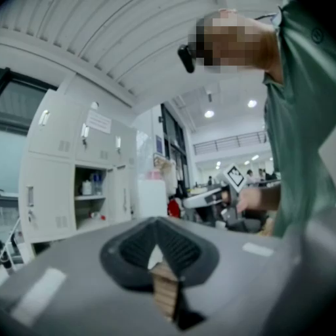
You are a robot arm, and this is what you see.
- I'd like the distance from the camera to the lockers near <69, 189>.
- I'd estimate 0.40 m.
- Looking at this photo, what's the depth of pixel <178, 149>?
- Maybe 4.36 m.
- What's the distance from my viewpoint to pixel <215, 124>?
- Its depth is about 6.00 m.
